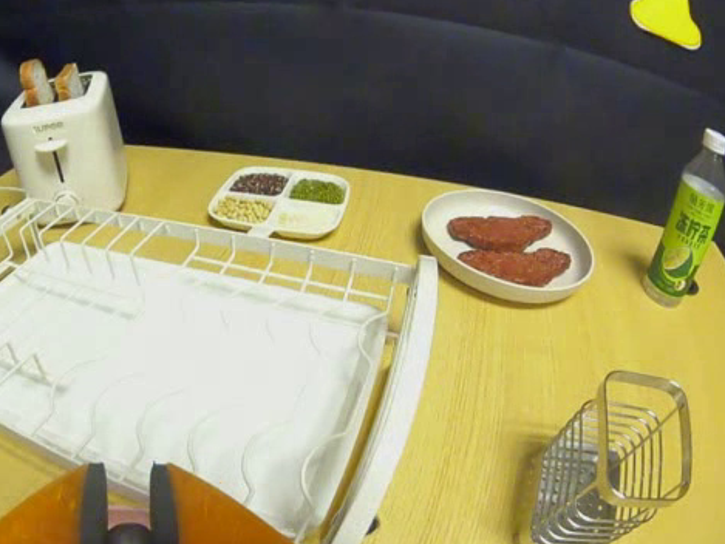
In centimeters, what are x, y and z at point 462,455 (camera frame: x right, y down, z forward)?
(7.9, 13.5, 32.2)

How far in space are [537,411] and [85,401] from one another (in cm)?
33.4

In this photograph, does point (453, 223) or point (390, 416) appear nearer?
point (390, 416)

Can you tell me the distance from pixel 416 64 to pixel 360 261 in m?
0.44

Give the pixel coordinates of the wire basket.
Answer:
(608, 465)

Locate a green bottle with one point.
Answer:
(687, 221)

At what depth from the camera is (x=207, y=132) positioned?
0.74 m

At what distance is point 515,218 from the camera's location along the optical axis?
58.0 centimetres

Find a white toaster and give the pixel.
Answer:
[64,138]

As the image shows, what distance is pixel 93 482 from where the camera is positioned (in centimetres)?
11.0

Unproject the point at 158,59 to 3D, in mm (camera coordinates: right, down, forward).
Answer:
(-279, -375, 661)

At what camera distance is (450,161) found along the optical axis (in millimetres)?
752

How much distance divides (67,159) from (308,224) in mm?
269

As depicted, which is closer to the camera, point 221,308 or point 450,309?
point 221,308

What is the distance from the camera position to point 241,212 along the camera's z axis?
543 millimetres

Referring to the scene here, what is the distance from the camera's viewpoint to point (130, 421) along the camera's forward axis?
0.29 m

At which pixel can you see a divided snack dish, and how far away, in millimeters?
(282, 201), 565 millimeters

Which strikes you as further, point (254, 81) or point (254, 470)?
point (254, 81)

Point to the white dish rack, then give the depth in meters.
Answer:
(152, 357), 0.348 meters

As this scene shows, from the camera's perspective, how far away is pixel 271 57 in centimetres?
66.6

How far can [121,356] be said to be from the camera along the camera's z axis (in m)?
0.34

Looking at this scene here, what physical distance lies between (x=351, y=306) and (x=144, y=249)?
22.4 cm
